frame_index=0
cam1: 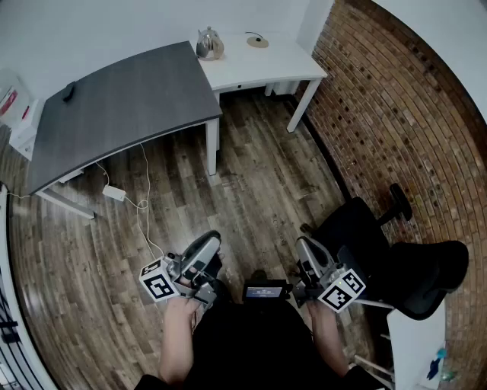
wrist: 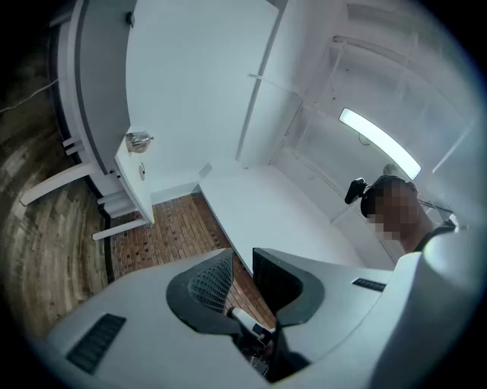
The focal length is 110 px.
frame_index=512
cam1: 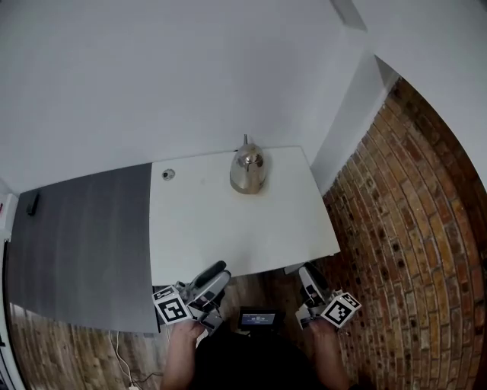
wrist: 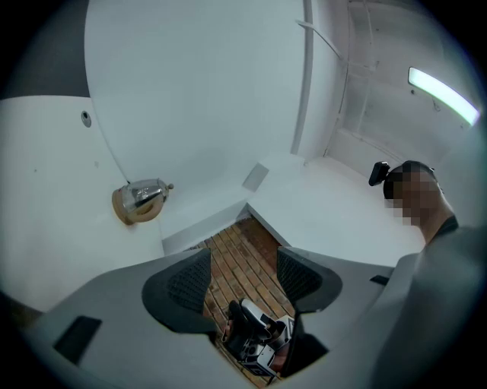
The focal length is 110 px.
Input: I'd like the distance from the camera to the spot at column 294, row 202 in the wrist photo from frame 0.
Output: 6.0 feet.
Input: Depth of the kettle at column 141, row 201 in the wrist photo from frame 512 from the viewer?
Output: 1.1 feet or so.
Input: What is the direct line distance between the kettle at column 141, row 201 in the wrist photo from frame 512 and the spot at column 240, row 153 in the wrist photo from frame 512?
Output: 2.1 feet or so.
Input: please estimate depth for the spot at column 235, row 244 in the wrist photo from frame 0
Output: 3.7 feet from the camera.
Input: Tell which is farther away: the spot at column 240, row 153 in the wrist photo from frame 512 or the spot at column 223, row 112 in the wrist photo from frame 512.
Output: The spot at column 240, row 153 in the wrist photo from frame 512 is further away.
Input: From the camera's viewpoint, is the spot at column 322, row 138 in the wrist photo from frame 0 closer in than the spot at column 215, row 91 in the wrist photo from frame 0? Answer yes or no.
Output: No
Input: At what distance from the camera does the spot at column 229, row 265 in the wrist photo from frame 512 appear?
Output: Maybe 2.2 feet.
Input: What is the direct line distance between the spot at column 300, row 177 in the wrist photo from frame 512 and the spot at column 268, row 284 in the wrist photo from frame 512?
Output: roughly 3.3 feet
